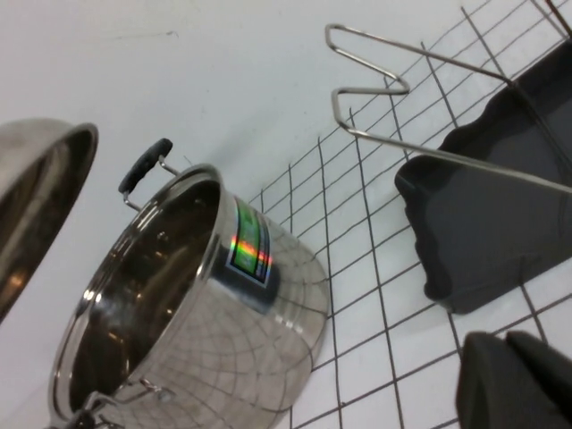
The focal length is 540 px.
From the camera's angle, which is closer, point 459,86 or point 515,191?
point 515,191

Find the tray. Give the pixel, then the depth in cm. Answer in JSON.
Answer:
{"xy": [492, 214], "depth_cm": 35.2}

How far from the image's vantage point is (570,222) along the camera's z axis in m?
0.306

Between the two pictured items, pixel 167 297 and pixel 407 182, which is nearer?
pixel 407 182

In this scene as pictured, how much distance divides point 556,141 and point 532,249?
8.5cm

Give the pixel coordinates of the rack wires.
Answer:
(401, 89)

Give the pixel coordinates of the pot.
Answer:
(179, 303)

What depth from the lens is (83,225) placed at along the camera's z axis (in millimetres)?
700

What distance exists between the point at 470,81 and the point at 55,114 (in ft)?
1.408

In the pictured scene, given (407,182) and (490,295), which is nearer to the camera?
(490,295)

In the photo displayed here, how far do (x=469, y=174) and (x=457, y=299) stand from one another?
11.2cm

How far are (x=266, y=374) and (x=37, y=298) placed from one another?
0.529 meters

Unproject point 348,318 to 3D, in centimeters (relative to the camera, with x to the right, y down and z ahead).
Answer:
(4.8, 7.0, 41.0)

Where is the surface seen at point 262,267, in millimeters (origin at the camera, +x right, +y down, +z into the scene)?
(-15, 29, 380)

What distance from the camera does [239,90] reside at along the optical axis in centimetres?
58.6

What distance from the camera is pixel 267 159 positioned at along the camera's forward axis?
2.110ft

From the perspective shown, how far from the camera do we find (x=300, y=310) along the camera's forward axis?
1.327 feet

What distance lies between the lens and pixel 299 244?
46.4 cm

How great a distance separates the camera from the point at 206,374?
13.64 inches

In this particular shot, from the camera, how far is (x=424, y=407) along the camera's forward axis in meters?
0.316
